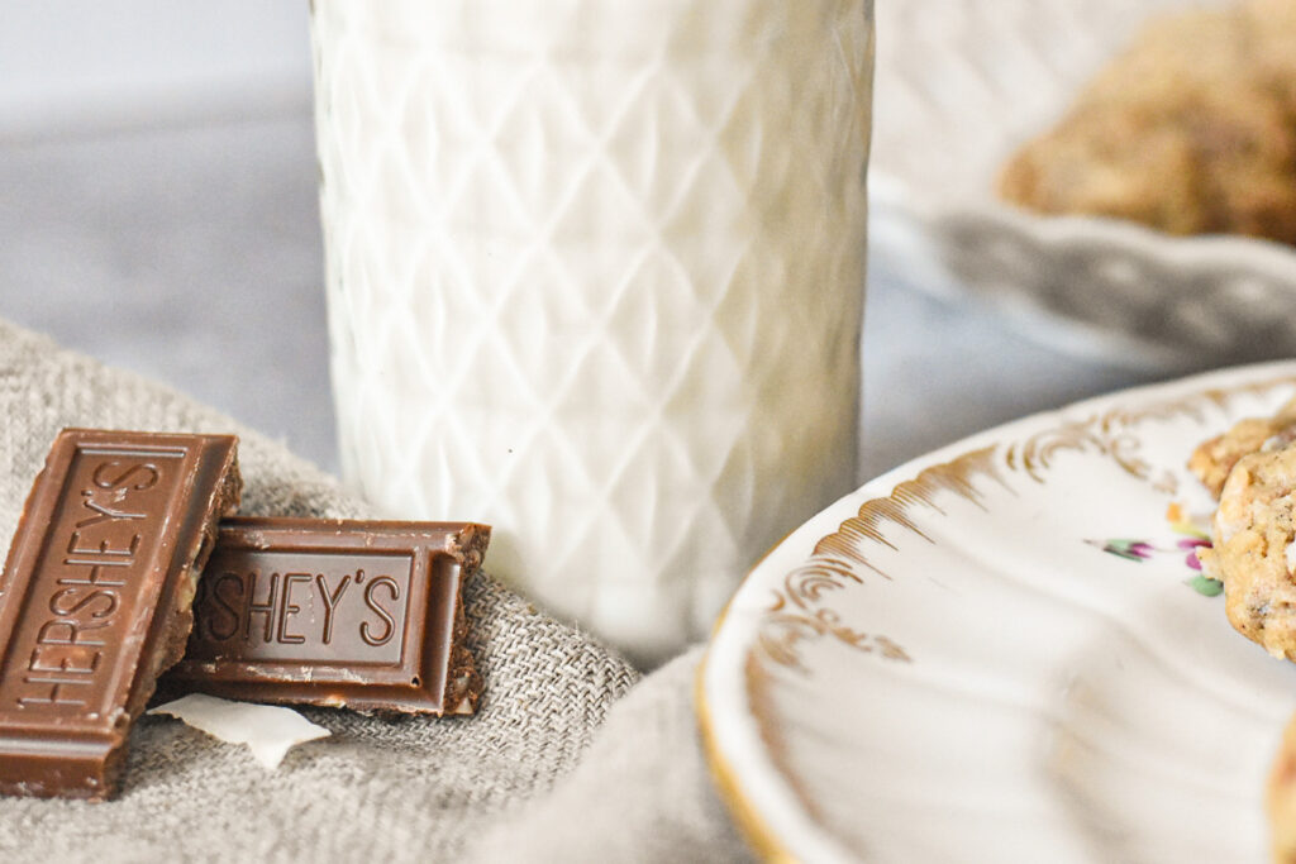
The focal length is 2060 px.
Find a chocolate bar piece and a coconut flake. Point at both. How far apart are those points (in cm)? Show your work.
Chocolate bar piece: at (336, 614), depth ~ 23.7 cm
Coconut flake: at (246, 724), depth ~ 23.2 cm
Offset in the image plane ~ 1.5 cm
Depth offset = 23.7 - 23.2 = 0.5 cm
Total distance = sqrt(offset in the image plane**2 + depth offset**2) = sqrt(1.5**2 + 0.5**2) = 1.6 cm
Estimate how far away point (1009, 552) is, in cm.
24.4
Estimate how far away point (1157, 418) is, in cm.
27.7
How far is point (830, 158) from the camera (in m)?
0.247
